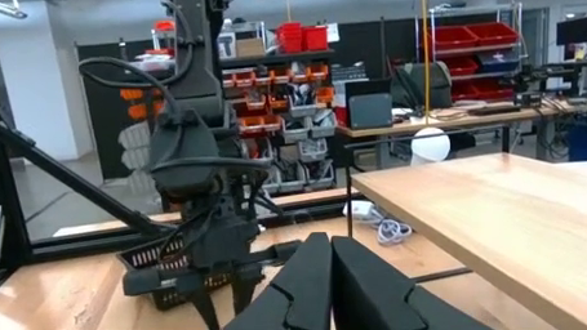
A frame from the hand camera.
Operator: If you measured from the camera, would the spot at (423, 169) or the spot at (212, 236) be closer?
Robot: The spot at (212, 236).
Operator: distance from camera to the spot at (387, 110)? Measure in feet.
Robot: Roughly 7.3 ft.
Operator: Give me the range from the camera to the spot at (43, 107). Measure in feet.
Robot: Roughly 14.3 ft.
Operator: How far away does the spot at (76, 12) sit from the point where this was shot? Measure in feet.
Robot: Roughly 14.1 ft.
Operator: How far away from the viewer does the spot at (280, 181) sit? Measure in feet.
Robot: Roughly 7.5 ft.
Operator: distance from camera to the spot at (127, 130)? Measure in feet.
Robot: Roughly 8.2 ft.
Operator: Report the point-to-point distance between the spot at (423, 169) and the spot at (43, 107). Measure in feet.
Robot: Roughly 15.9 ft.
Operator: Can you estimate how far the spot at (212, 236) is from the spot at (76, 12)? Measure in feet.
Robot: Roughly 15.6 ft.
